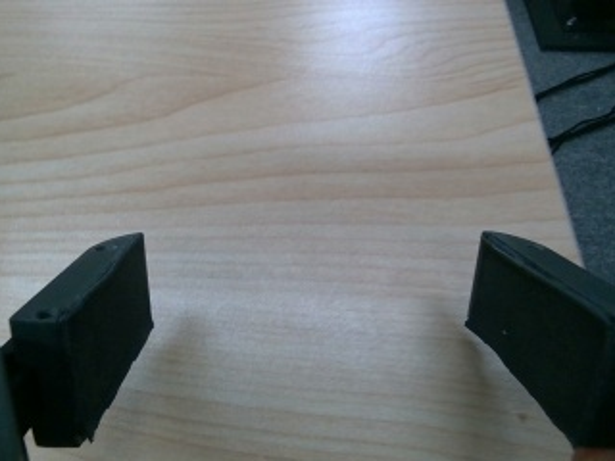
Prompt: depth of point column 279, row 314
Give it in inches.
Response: 4.4 in.

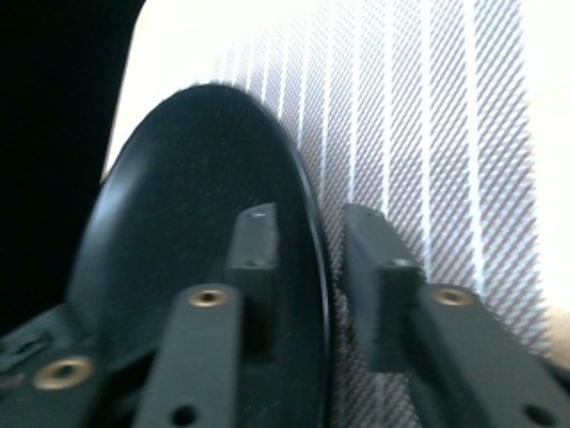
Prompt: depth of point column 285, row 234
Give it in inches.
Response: 4.4 in.

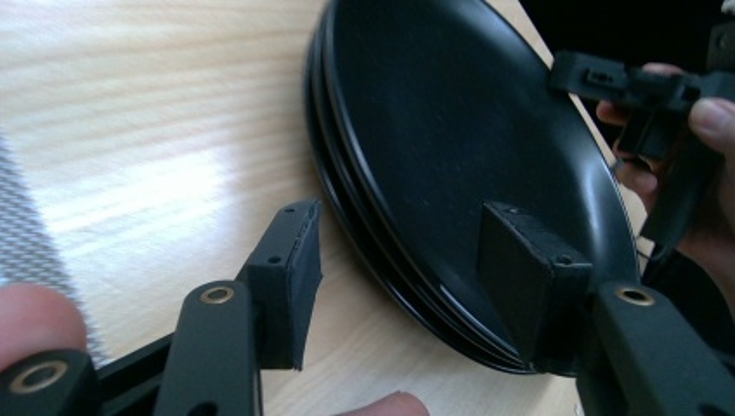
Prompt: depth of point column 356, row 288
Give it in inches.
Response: 6.1 in.

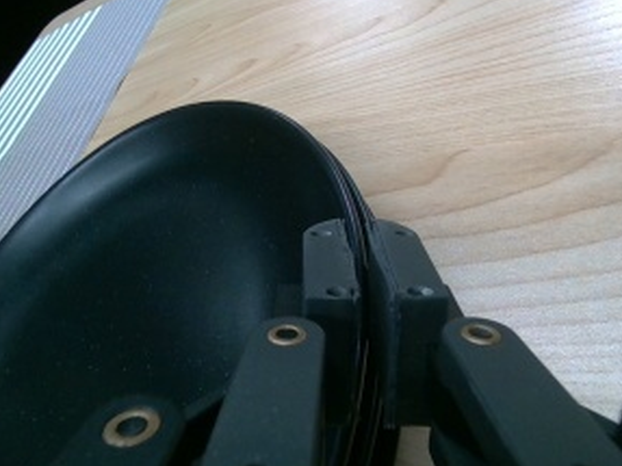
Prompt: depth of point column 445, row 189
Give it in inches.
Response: 6.6 in.

